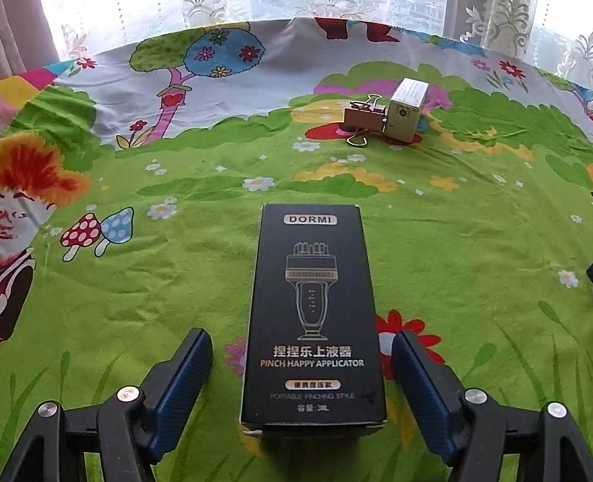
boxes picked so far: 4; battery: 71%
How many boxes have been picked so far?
4 boxes

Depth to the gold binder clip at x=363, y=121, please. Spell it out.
twenty-three centimetres

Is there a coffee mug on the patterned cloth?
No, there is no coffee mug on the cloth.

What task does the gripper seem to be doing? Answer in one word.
Grasping

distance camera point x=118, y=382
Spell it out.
eleven centimetres

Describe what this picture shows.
A two-fingered gripper reaches toward a black box standing on a colourful cartoon-patterned cloth, with a binder clip and a small pale box further back near lace curtains.

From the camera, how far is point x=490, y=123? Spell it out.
twenty-five centimetres

